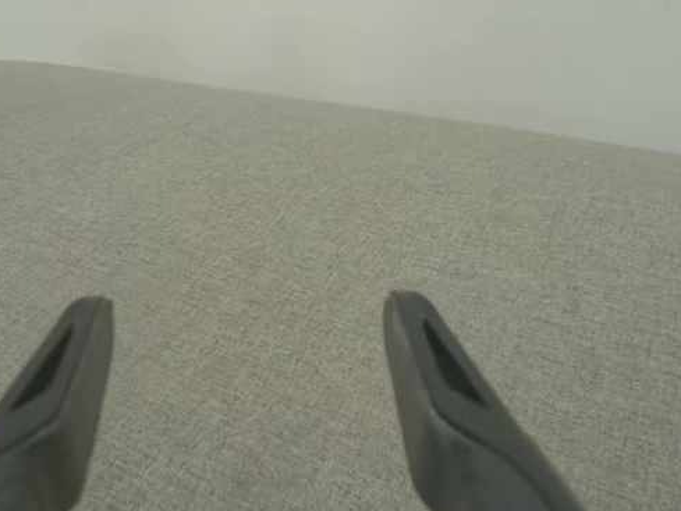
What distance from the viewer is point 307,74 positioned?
0.60 m

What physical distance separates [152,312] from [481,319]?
113 millimetres

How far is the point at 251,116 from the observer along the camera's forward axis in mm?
400

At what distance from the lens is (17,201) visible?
0.31 m

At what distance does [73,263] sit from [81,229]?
0.085ft

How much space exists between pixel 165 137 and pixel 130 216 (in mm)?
87

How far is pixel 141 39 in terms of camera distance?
663mm

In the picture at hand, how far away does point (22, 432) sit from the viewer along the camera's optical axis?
0.261 ft

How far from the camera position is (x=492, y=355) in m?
0.22

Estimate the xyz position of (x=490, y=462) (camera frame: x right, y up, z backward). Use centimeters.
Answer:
(1.7, -2.4, -7.9)

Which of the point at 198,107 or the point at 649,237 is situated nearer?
the point at 649,237

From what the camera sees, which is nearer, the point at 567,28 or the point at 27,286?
the point at 27,286

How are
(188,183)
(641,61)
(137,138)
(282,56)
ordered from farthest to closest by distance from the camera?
1. (282,56)
2. (641,61)
3. (137,138)
4. (188,183)

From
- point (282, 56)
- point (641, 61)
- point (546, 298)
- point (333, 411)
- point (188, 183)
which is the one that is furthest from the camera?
point (282, 56)

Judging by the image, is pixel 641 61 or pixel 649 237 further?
pixel 641 61

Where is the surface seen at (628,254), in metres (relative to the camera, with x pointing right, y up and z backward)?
(0.107, 0.000, -0.265)

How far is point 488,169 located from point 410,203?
56 millimetres

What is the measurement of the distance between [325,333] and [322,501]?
64 mm

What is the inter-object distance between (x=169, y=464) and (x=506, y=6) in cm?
43.6

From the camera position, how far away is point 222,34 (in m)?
0.62

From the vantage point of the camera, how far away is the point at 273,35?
60.3 centimetres

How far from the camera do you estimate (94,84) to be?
449 millimetres

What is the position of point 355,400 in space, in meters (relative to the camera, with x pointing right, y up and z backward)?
(0.005, -0.043, -0.204)
